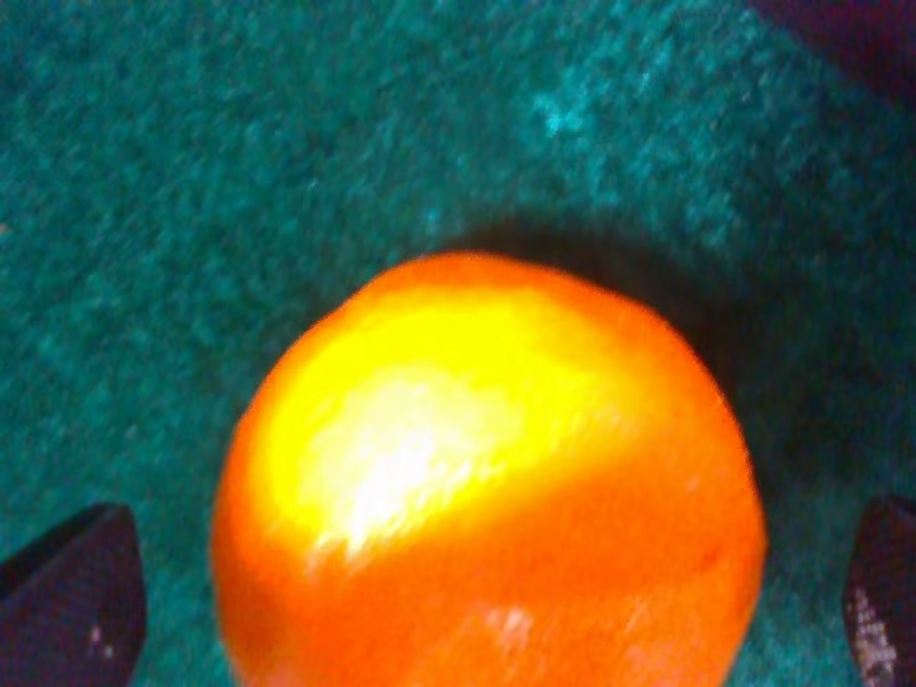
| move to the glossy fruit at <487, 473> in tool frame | 0.1 centimeters left, then 2.3 centimeters up, then 1.5 centimeters back |
